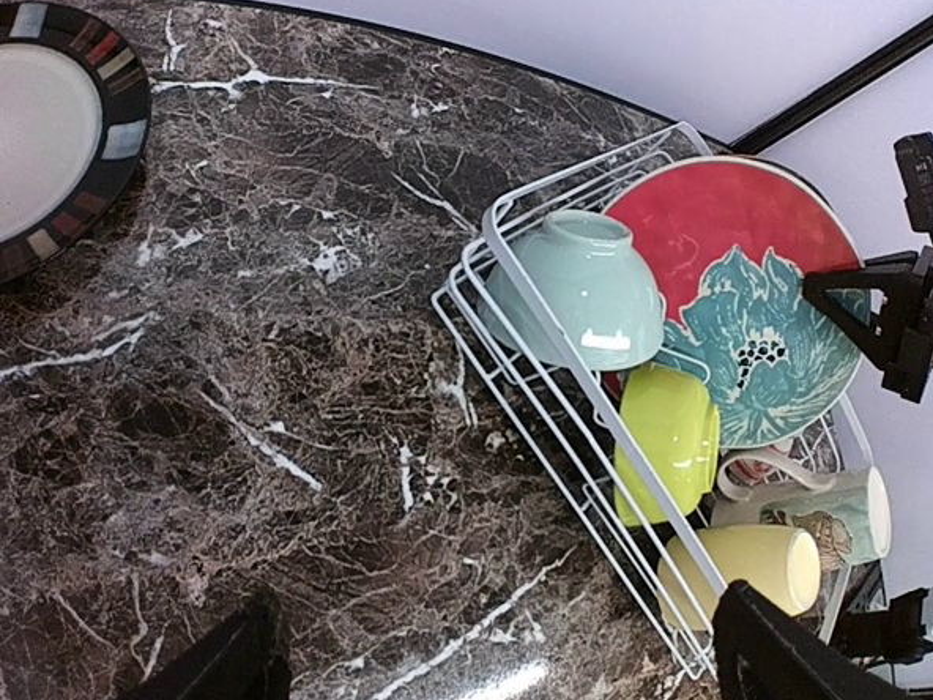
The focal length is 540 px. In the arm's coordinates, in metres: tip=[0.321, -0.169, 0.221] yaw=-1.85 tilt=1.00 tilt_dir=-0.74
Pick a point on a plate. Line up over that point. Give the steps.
Plate: at (74, 101)
Going straight down, the gripper lands at: (276, 581)
Offset right in the picture ≈ -0.186 m
Offset up in the picture ≈ 0.250 m
Picture right, in the arm's axes = (cos(yaw), sin(yaw)) = (cos(-1.85), sin(-1.85)) = (-0.276, -0.961)
Picture up, in the arm's axes = (-sin(yaw), cos(yaw)) = (0.961, -0.276)
Move = offset right × picture right + offset up × picture up = -0.186 × (-0.276, -0.961) + 0.250 × (0.961, -0.276) = (0.292, 0.110) m
Goal = tip + move = (0.321, -0.169) + (0.292, 0.110) = (0.613, -0.059) m
Distance to move = √(0.292² + 0.110²) = 0.312 m
Lined up before the move (within 0.02 m)? 0.312 ≥ 0.02, so no
